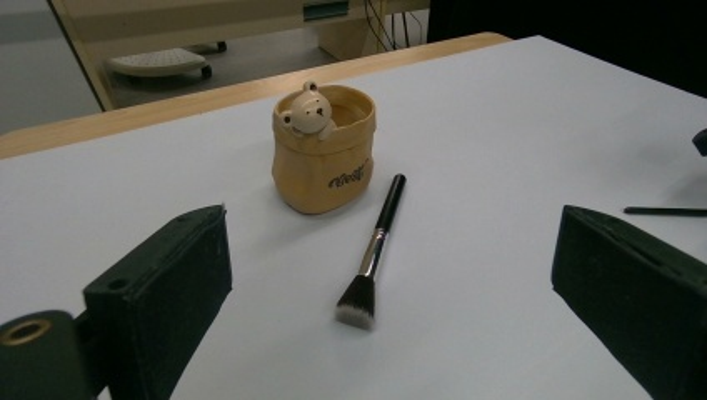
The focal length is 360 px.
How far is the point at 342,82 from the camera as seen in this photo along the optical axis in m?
0.480

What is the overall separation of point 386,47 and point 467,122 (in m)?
1.523

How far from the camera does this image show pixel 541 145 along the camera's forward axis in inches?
15.19

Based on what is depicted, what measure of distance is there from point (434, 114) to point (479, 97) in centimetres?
8.1

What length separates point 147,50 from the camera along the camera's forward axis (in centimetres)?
126.0

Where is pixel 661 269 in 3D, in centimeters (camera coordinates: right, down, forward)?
(5.5, 1.2, 6.4)

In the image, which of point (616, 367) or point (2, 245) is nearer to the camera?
point (616, 367)

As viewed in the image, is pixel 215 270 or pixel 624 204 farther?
pixel 624 204

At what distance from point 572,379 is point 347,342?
0.433 feet

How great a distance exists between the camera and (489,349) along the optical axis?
21.9 centimetres

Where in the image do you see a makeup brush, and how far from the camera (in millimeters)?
[372, 250], 258 millimeters

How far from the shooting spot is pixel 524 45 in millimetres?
611

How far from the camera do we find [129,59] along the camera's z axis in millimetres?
1668

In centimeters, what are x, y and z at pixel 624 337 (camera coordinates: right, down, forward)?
(5.5, 2.8, 7.3)

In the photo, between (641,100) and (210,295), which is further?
(641,100)

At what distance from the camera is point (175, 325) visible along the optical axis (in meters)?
0.069

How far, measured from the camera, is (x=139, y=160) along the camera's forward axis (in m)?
0.340

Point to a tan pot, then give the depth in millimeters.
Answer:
(325,157), 260 millimeters

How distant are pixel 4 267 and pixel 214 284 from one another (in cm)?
26.6
